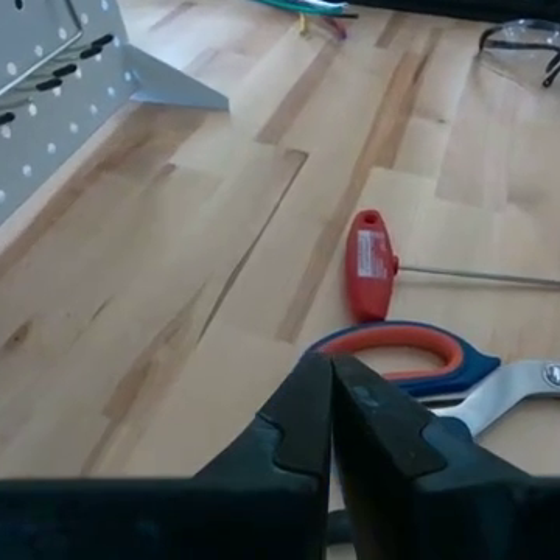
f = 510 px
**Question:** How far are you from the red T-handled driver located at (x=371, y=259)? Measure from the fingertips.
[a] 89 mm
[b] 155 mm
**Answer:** b

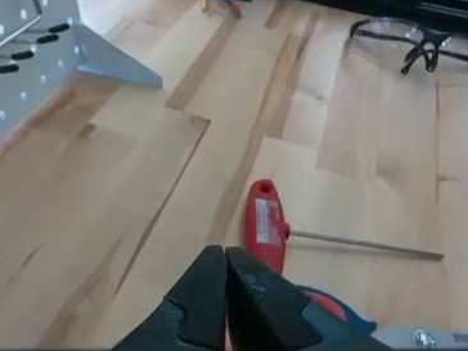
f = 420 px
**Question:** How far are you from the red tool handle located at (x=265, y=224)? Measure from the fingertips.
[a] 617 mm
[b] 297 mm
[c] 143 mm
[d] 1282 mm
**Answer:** c

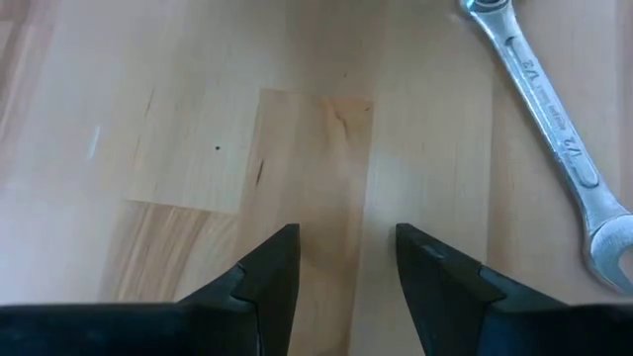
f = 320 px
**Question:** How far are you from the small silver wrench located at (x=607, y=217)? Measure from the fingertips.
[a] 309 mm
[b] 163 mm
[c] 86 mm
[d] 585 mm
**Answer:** c

